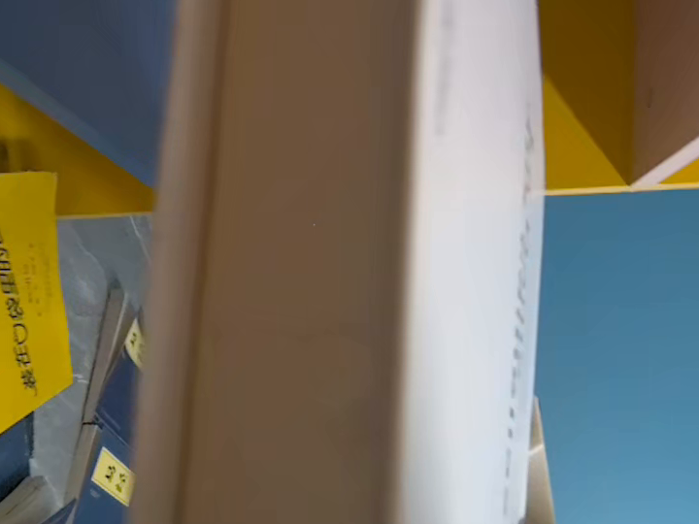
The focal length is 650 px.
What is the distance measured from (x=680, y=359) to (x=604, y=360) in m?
0.07

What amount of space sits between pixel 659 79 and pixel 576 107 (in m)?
0.05

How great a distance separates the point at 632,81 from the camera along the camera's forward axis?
423 mm

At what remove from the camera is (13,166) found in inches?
17.24

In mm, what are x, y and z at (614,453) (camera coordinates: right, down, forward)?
(275, 201, 781)

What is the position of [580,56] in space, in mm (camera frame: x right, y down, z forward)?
(122, -104, 428)

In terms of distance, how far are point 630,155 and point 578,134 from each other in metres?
0.03

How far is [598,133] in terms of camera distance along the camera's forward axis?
42.2 cm

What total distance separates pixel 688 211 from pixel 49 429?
0.70 metres

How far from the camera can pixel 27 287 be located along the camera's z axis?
39.7 cm

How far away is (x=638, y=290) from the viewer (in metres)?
0.81

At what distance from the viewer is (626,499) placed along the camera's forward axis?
0.77 meters

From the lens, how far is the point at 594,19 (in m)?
0.43

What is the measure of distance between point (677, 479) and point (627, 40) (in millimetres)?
517

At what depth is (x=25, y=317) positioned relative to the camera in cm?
39.1

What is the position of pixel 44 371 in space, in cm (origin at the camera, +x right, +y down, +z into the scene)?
(-20.8, 6.9, 40.7)

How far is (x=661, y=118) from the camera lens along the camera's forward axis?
0.38 metres
